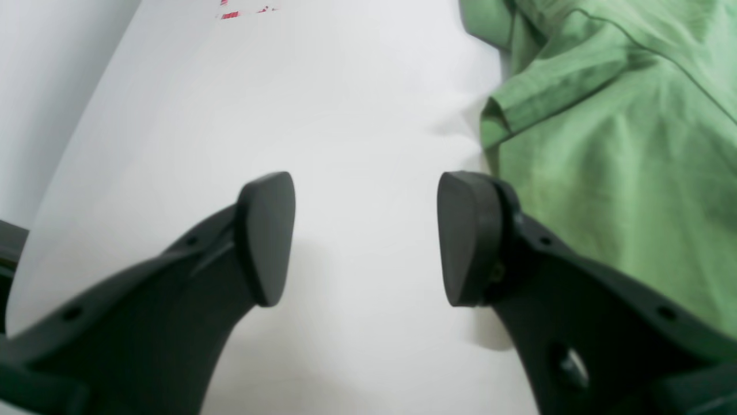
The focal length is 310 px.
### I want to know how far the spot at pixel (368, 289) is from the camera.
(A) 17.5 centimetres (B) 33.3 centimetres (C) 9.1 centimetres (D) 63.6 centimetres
A

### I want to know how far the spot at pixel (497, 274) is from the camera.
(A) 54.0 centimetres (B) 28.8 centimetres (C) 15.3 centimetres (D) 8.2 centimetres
D

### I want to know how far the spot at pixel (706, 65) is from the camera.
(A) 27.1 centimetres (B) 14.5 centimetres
B

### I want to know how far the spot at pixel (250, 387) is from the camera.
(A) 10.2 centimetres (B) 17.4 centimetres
B

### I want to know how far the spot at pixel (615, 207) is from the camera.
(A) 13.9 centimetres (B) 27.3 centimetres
A

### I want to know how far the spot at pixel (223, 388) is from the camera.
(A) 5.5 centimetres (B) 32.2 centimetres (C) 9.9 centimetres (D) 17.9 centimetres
D

